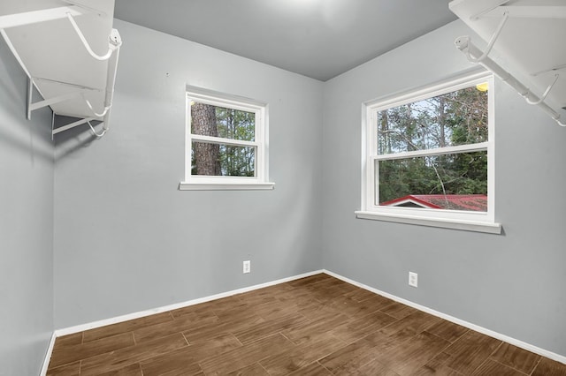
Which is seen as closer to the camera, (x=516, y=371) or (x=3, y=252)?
(x=3, y=252)

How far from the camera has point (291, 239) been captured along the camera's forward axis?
331cm

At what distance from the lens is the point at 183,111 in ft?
8.50

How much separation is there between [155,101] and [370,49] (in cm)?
209

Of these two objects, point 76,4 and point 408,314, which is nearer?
point 76,4

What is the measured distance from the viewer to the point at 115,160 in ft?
7.47

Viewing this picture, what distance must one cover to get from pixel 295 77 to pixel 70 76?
2445 mm

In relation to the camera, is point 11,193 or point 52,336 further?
point 52,336

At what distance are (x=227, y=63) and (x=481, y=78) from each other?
2.25 metres

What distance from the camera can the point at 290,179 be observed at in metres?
3.31

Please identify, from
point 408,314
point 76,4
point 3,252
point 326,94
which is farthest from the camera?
point 326,94

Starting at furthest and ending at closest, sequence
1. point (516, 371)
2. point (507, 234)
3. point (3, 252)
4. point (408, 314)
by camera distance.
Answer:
point (408, 314)
point (507, 234)
point (516, 371)
point (3, 252)

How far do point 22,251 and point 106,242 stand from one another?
3.14 ft

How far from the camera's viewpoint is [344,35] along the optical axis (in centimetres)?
252

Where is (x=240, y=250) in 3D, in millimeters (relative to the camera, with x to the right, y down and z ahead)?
(-437, 648, 2930)

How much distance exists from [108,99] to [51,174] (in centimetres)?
86

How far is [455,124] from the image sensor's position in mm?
2441

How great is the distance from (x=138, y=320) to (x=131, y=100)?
5.99ft

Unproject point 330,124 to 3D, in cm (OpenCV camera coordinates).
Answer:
(59, -79, 349)

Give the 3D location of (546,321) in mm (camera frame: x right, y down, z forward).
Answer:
(1750, 888, 1869)

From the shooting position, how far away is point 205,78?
272cm

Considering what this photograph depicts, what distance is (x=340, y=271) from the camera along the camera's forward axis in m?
3.37

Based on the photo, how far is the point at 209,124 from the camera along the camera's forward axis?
2.88 m
